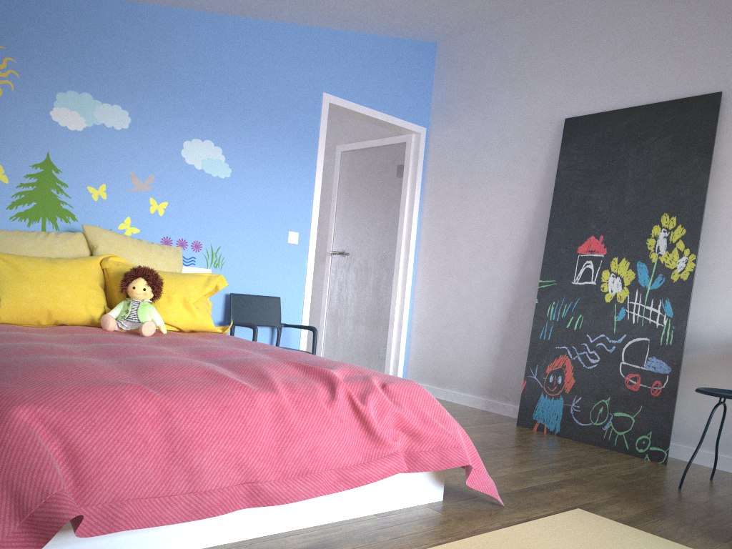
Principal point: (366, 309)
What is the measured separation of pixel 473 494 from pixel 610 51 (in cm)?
298

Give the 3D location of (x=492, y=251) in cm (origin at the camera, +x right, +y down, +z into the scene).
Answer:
(92, -41, 457)

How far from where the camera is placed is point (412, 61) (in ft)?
16.3

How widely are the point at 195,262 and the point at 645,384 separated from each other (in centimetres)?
272

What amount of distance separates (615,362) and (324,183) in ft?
11.5

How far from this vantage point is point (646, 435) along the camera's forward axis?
342 cm

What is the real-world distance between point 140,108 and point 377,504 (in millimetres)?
2705

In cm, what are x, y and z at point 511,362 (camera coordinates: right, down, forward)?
(101, 37, 439)

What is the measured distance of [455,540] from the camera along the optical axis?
1.98 meters

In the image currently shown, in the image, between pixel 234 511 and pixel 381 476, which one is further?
pixel 381 476

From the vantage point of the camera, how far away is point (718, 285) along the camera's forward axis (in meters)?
3.39

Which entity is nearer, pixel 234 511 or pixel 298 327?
pixel 234 511

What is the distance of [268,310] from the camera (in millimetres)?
4223

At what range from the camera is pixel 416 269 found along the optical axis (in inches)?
203

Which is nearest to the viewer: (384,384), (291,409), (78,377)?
(78,377)

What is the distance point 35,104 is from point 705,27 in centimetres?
366

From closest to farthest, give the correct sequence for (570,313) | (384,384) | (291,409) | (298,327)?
(291,409) < (384,384) < (570,313) < (298,327)

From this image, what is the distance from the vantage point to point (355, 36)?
459cm

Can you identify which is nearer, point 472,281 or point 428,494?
point 428,494

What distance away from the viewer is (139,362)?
6.40 feet

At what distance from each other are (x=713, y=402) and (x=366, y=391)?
2245 millimetres

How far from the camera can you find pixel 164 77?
12.2 ft

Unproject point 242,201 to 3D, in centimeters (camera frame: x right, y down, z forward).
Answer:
(-80, -70, 411)
